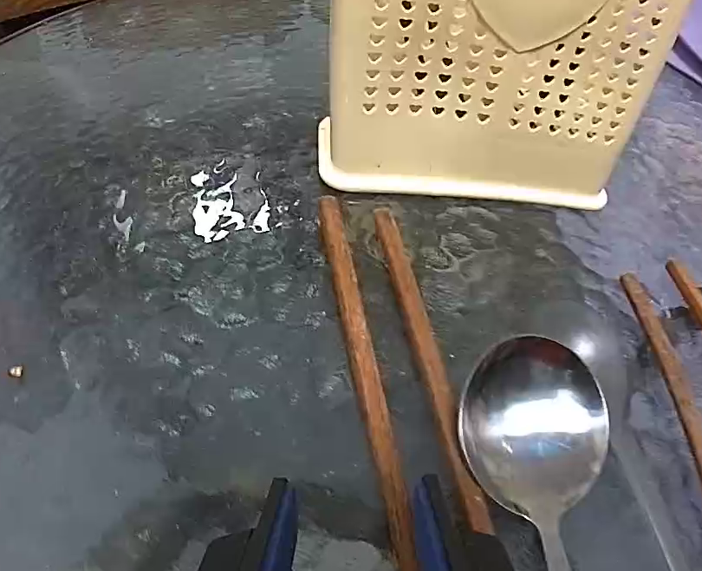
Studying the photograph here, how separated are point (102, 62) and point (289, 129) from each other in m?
0.181

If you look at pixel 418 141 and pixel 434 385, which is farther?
pixel 418 141

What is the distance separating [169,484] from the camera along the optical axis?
13.0cm

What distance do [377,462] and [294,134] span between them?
17.4cm

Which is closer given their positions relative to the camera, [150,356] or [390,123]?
[150,356]

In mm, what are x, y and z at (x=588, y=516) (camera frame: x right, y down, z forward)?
(68, 64, 130)

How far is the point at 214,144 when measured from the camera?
0.810 ft

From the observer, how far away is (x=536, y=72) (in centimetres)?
18.3

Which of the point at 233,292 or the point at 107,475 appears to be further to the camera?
the point at 233,292

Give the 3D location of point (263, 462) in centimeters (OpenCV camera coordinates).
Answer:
(-2.4, 4.7, 13.7)

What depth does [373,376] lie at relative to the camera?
157 millimetres

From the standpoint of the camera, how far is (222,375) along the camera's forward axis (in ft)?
0.511

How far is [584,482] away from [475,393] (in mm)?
40

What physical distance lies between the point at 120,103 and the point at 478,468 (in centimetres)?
27.5

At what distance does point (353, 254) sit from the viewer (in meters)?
0.197

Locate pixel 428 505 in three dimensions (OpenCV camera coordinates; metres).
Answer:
(0.016, 0.044, 0.100)

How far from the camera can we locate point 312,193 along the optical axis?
0.222 meters

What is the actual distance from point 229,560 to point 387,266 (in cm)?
12.5

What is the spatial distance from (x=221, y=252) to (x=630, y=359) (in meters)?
0.155

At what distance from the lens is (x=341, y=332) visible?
17.1 centimetres

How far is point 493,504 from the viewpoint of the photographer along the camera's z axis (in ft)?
0.422

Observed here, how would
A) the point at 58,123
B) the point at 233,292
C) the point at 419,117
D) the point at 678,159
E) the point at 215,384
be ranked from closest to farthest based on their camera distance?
the point at 215,384, the point at 233,292, the point at 419,117, the point at 58,123, the point at 678,159

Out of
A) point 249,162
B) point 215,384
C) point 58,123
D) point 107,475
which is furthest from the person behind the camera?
point 58,123
